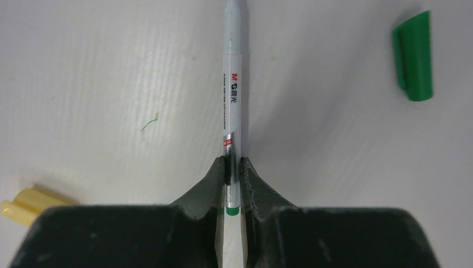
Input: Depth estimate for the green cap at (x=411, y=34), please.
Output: 4.5 inches
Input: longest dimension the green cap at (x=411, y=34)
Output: 1.6 inches
